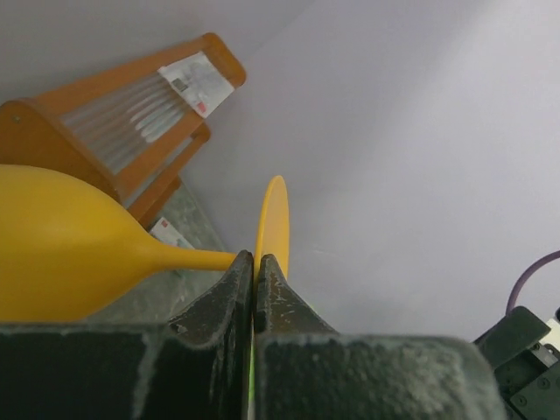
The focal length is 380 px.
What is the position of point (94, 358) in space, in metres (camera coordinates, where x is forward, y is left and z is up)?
(0.033, 0.016, -0.013)

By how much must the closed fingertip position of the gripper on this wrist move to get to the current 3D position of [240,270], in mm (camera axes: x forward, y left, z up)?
(-32, 4, -1)

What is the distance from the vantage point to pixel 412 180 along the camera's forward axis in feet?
2.522

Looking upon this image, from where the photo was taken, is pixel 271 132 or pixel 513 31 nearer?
pixel 513 31

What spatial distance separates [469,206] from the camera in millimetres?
738

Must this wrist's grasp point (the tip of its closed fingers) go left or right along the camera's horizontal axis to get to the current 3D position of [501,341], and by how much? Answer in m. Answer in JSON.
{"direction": "right", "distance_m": 0.146}

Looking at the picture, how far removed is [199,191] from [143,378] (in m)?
0.950

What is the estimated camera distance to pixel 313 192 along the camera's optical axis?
84.8 centimetres

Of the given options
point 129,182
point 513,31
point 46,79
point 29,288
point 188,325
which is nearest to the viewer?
point 188,325

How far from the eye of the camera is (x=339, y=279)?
0.864 metres

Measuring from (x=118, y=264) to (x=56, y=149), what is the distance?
7.34 inches

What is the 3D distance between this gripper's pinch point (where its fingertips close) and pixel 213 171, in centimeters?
80.9

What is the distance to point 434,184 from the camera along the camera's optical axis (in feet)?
2.474

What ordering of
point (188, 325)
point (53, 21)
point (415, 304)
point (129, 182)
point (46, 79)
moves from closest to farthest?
point (188, 325) → point (129, 182) → point (53, 21) → point (46, 79) → point (415, 304)

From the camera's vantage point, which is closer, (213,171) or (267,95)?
(267,95)

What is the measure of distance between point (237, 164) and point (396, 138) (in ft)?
1.206

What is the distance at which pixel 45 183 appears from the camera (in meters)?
0.138

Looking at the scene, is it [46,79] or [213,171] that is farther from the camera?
[213,171]

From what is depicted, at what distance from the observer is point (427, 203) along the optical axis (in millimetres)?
765

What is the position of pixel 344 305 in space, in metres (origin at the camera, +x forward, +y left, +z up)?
(0.870, -0.148, -0.220)

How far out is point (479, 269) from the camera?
29.54 inches

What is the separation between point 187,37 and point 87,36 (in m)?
0.179

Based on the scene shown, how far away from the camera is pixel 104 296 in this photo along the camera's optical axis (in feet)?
0.464

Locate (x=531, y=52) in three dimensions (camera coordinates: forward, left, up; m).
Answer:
(0.662, -0.441, 0.275)

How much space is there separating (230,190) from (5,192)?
79.8 cm

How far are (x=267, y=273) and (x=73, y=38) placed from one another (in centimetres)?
54.2

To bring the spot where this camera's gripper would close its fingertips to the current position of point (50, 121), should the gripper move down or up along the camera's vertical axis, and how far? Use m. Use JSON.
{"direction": "up", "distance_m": 0.083}
